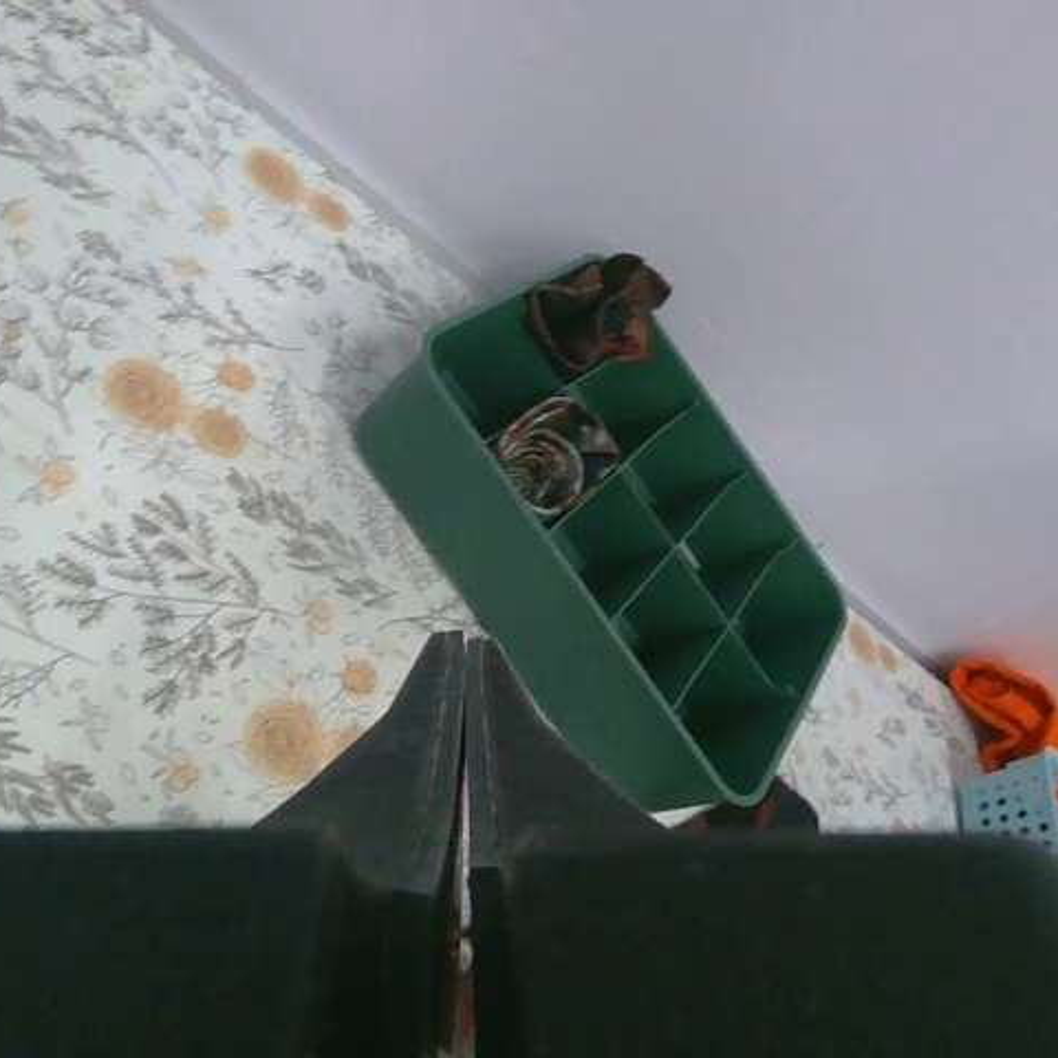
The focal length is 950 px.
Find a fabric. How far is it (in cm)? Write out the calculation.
Pixel: (554, 450)
Endpoints: (526, 412), (587, 493)
Apparent size = sqrt((587 - 526)**2 + (493 - 412)**2) = 101 px
Physical size ~ 5.8 cm
Depth = focal length * physical size / apparent size = 950 * 5.8 / 101 = 54.6 cm
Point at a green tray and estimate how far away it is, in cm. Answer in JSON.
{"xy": [657, 605], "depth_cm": 59.4}
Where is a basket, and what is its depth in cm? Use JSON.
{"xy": [1008, 803], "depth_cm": 78.5}
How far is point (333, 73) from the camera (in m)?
0.598
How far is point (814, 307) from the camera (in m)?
0.658
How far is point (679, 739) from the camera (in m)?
0.491
